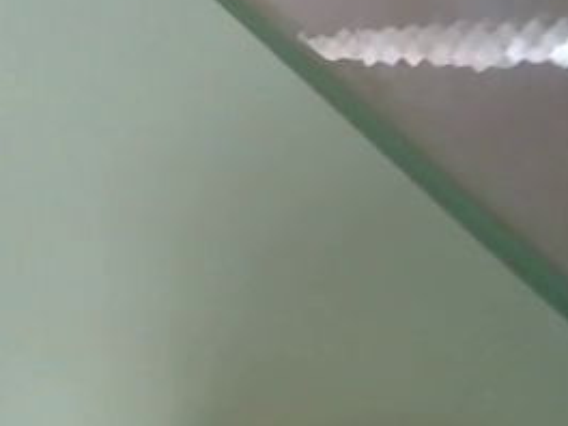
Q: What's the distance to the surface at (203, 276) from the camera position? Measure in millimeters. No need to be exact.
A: 79 mm
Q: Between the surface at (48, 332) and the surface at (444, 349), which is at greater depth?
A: the surface at (48, 332)
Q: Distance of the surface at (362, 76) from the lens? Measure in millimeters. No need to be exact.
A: 65 mm
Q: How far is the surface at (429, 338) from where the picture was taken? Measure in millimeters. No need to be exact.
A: 67 mm
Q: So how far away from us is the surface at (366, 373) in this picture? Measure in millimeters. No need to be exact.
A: 72 mm
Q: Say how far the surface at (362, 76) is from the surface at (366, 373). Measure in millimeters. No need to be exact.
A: 24 mm
